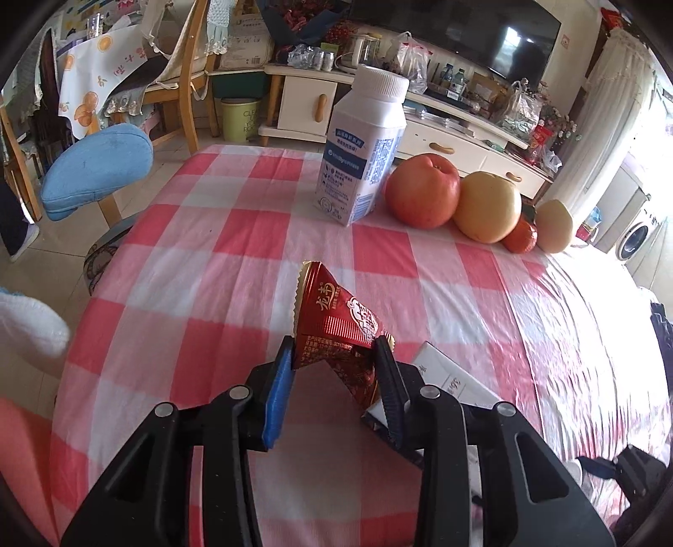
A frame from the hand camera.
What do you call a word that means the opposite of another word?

A word that means the opposite of another is called an antonym.

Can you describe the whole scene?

A black two-fingered gripper holds a small red packet above a table covered with a red and white checked cloth. A white bottle with a blue label and several pieces of fruit stand further back on the table, and a white box lies near the gripper. Behind the table are a cabinet with a television above it, a wooden chair and a washing machine off to the right.

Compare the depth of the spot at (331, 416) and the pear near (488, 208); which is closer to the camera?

the spot at (331, 416)

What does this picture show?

It shows a gripper holding a shiny red packet over a checked tablecloth in a home, with a bottle and fruit nearby.

